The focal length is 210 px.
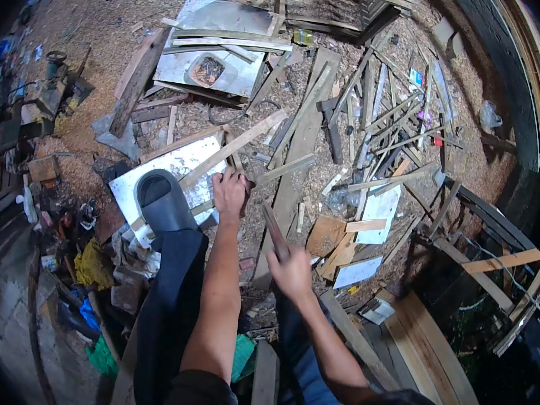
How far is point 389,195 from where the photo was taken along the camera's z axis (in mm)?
886

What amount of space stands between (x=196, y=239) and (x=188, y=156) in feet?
0.655

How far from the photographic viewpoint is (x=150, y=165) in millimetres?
462

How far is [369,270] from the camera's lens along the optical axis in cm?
113.4

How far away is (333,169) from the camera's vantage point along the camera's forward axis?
0.881m

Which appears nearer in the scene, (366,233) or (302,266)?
(302,266)

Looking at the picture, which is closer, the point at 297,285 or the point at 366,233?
the point at 297,285

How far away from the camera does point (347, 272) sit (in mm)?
1073

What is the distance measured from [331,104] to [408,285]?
1.424 meters

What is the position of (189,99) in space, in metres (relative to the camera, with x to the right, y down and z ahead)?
(-0.310, -0.394, 0.686)

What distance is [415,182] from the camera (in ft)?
2.977

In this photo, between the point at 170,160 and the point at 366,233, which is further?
the point at 366,233

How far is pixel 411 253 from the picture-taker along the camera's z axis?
45.75 inches

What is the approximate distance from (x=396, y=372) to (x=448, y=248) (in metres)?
1.065

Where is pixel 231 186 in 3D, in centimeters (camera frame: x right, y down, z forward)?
(-8.9, -3.7, 47.6)

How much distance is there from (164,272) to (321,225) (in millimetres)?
751

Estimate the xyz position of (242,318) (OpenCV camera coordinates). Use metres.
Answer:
(-0.176, 0.732, 1.164)

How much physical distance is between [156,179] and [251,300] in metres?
0.962

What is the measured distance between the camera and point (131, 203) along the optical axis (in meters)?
0.480

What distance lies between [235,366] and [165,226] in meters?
1.336

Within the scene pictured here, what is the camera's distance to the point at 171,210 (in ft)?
1.415

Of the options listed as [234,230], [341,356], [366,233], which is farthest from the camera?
[366,233]

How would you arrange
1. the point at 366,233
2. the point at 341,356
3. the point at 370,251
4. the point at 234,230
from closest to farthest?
the point at 341,356
the point at 234,230
the point at 366,233
the point at 370,251
